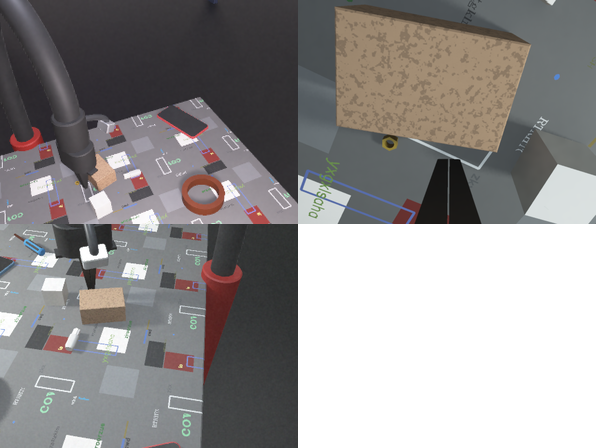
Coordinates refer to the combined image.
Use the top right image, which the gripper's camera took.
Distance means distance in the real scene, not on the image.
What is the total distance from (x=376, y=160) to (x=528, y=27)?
0.133 metres

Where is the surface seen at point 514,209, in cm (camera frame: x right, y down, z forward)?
(5.3, 7.7, 19.5)

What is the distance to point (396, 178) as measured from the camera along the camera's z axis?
18.4 centimetres

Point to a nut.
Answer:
[388,145]

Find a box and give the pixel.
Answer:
[424,76]

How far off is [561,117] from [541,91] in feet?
0.079

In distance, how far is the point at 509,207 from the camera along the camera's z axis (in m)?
0.194

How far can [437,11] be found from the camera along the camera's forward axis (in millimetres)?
135

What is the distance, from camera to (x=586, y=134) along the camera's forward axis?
16.5cm

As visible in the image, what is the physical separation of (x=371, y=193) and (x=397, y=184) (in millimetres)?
23

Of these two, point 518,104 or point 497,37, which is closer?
point 497,37

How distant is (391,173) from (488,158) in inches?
2.86

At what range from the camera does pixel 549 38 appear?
0.140 m

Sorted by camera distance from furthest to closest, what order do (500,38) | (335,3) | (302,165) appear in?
(302,165) > (335,3) > (500,38)

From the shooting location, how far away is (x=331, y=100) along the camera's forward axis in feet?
0.520

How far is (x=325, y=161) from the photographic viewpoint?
0.588 ft

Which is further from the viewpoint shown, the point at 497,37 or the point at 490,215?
the point at 490,215

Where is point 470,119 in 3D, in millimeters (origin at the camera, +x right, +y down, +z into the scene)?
(12, 3, 118)

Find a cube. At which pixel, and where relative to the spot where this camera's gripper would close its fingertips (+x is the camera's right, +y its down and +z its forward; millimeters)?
(556,180), offset (58, 5, -20)

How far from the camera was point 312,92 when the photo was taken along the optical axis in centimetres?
15.7
